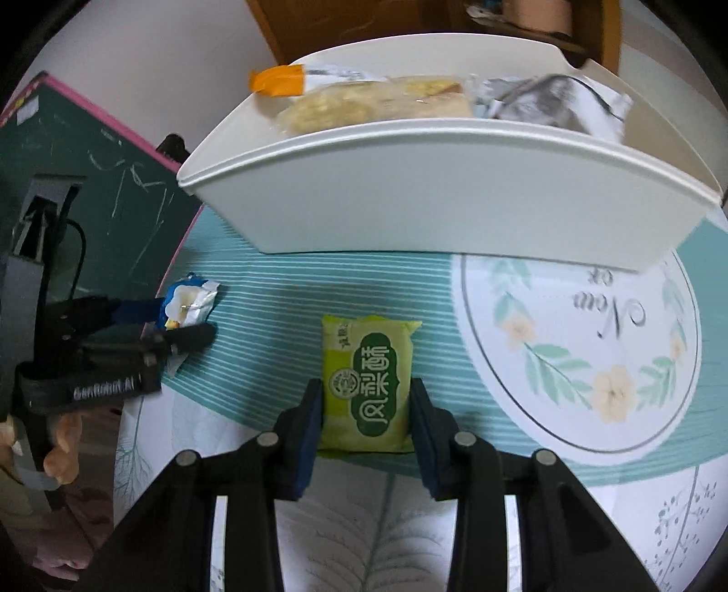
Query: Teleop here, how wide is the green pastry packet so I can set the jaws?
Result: 0.036 m wide.
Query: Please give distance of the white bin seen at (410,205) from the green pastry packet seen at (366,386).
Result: I get 0.083 m.
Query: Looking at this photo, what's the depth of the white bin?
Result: It's roughly 0.121 m from the lens.
